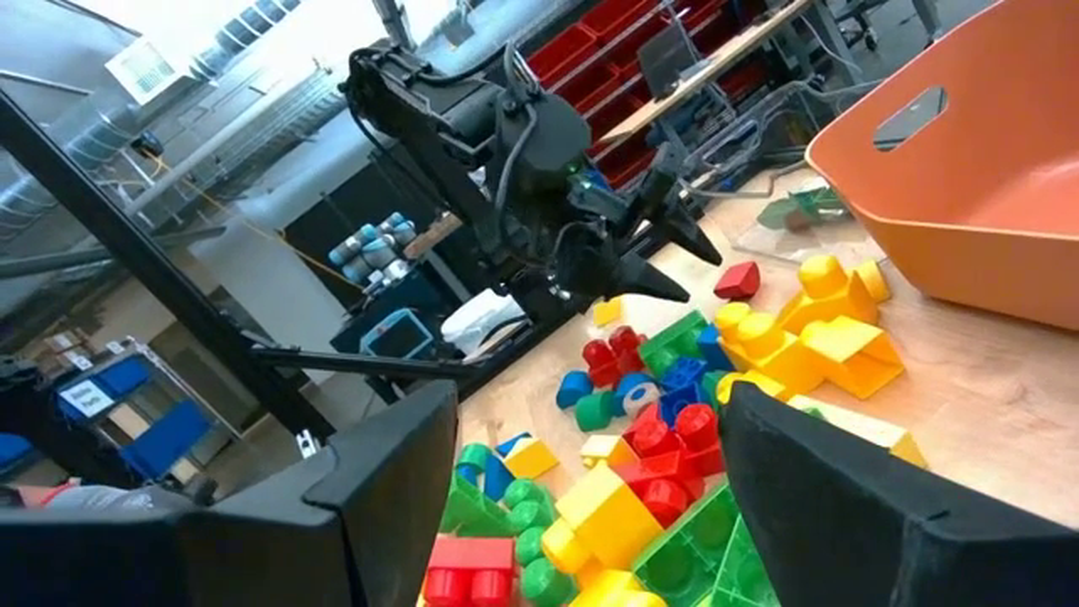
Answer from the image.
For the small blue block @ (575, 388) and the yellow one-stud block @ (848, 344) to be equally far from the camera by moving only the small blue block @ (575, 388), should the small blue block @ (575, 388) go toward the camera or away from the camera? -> Toward the camera
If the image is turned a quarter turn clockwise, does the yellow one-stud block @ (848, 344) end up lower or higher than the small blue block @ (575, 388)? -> Lower
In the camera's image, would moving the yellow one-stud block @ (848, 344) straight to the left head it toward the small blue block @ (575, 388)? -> Yes
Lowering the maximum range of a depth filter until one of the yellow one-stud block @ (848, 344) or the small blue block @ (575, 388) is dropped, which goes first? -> The small blue block
